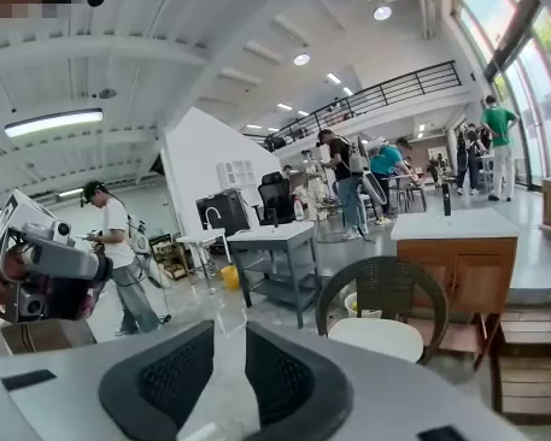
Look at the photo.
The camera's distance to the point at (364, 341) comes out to 0.70 m.
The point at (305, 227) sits 1.51 m from the camera.
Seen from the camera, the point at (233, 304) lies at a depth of 1.88 m.
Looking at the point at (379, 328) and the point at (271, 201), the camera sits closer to the point at (379, 328).
